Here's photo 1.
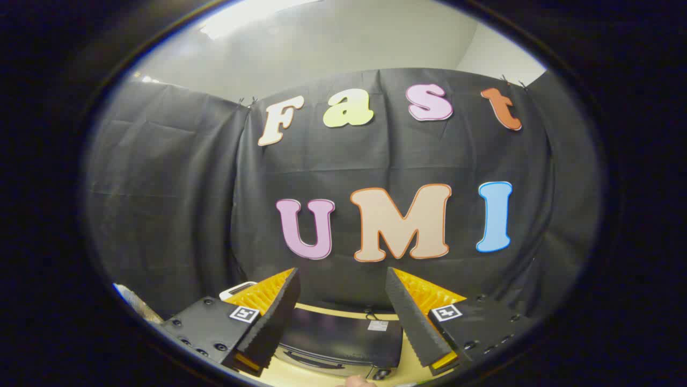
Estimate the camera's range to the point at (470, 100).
Close to 54.3 centimetres.
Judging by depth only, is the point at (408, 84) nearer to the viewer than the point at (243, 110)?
yes
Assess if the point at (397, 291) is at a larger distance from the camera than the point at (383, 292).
no
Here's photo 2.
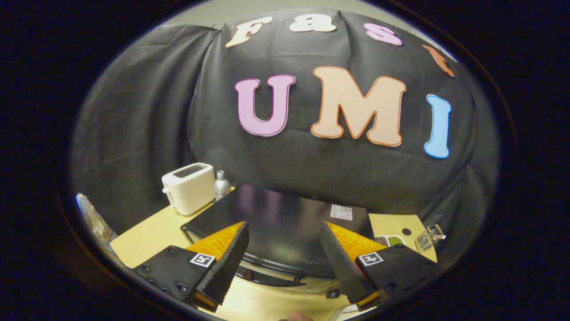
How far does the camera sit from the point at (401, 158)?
Its depth is about 46.2 centimetres.
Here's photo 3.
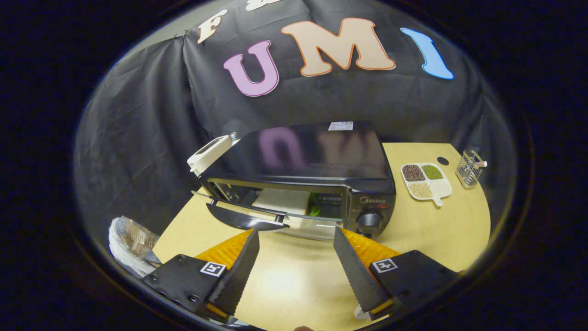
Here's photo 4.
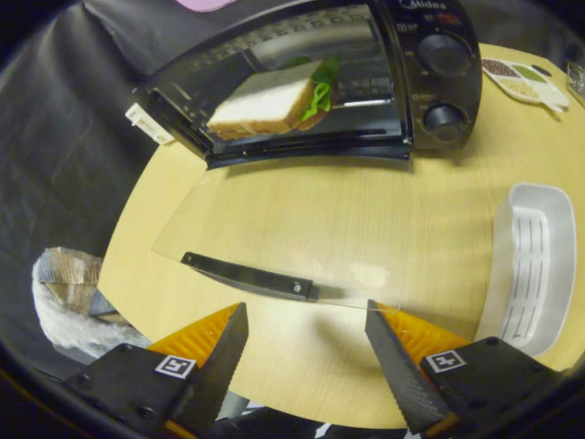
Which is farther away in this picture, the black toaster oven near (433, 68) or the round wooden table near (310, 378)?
Probably the round wooden table.
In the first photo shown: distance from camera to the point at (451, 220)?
It's 56.6 centimetres away.
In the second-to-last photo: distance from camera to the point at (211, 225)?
Close to 38.0 centimetres.
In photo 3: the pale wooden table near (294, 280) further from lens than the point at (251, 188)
no
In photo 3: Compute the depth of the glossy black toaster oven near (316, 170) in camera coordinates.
Its depth is about 19.2 centimetres.
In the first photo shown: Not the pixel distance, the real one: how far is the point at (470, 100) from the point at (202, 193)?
That's roughly 142.9 centimetres.
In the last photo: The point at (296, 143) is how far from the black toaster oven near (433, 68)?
I'd say 16.6 centimetres.
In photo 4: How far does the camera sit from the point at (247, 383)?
Approximately 18.0 centimetres.
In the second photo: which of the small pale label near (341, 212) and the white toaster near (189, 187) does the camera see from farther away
It would be the white toaster.
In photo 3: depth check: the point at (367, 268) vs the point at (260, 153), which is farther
The point at (260, 153) is the farther one.
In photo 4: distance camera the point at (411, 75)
I'd say 11.7 centimetres.
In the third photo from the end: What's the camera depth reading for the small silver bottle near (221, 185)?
Estimated at 47.2 centimetres.
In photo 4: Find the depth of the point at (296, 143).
The point at (296, 143) sits about 24.2 centimetres away.
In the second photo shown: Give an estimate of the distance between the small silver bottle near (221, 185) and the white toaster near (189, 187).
approx 12.4 centimetres
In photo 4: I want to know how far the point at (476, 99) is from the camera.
Its depth is about 10.8 centimetres.
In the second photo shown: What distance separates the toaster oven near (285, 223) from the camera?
About 25.0 centimetres from the camera.
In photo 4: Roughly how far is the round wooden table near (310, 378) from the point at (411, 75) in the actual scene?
Just about 28.3 centimetres.
